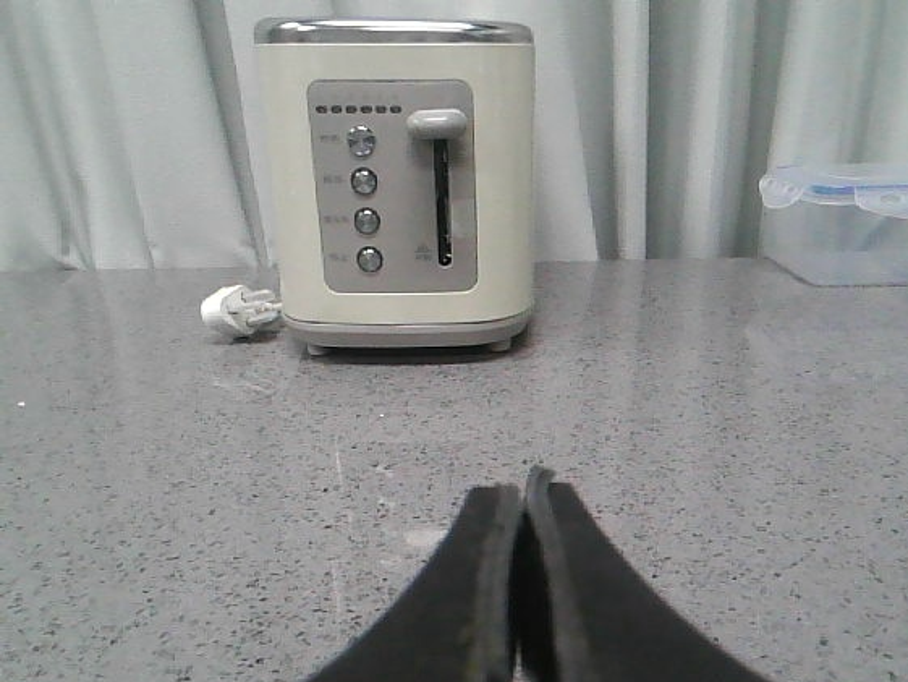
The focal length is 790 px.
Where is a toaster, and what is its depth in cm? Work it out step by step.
Pixel: (397, 179)
Edges: (273, 187), (532, 180)
Size in pixels = sqrt((532 - 273)**2 + (187 - 180)**2) = 259 px
Physical size ~ 13.8 cm
Distance = focal length * physical size / size in pixels = 790 * 13.8 / 259 = 42.1 cm
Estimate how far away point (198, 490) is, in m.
0.325
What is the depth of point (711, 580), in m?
0.265
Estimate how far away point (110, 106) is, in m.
0.642
